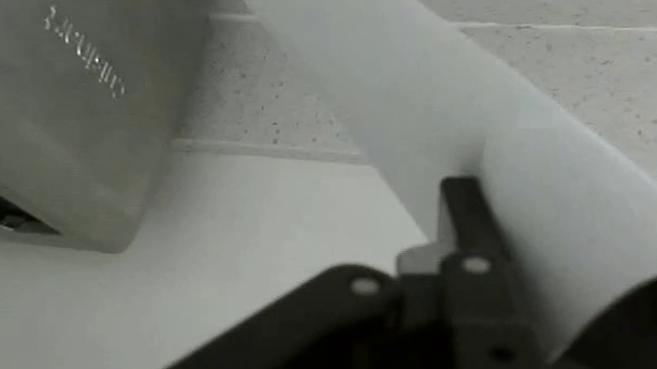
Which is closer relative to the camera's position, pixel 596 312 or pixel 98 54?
pixel 596 312

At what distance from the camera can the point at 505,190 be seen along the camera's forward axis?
14.9cm

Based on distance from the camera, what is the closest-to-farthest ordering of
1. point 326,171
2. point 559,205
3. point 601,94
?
point 559,205 → point 601,94 → point 326,171

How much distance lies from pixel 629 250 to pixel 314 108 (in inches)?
16.36

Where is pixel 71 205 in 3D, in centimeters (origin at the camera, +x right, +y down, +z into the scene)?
(-13.0, 1.0, 40.2)

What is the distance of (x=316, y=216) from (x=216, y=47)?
0.146 m

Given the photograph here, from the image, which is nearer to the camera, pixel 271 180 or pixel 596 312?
pixel 596 312

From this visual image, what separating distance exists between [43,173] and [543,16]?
1.051ft

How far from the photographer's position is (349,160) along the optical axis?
0.520m

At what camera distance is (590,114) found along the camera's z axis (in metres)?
0.486

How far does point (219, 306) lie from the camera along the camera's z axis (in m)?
0.505

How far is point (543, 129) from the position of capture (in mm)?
158

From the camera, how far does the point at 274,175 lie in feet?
1.737

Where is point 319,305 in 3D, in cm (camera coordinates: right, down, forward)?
(-0.1, 1.7, 11.4)

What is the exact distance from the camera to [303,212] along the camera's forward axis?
51.5 centimetres

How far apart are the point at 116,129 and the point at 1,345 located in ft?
0.653

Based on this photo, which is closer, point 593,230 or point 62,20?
point 593,230

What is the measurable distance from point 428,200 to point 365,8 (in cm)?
5.8

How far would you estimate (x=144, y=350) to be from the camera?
50.6cm

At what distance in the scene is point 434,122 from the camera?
170 millimetres

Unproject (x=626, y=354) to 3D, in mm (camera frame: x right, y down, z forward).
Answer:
(38, 22, 102)

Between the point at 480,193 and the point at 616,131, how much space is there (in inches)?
14.05

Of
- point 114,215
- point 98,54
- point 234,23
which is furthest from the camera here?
point 234,23
